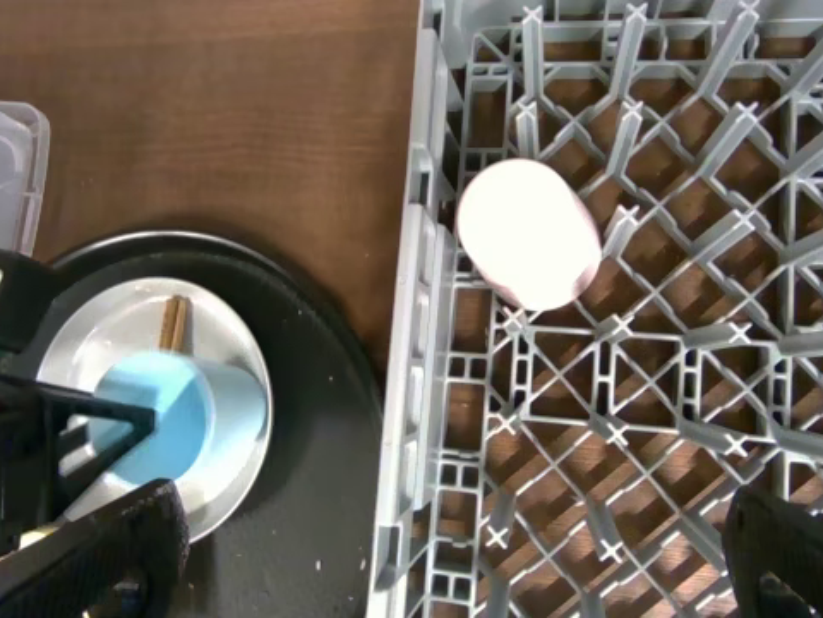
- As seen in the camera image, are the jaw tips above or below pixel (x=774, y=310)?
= below
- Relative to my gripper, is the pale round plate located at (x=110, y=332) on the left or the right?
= left
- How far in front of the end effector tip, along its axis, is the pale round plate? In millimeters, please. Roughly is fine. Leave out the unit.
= 292
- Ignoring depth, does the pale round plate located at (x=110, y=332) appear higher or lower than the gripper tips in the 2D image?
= higher
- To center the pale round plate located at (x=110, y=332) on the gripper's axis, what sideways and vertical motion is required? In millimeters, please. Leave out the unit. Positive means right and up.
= (-251, -116)
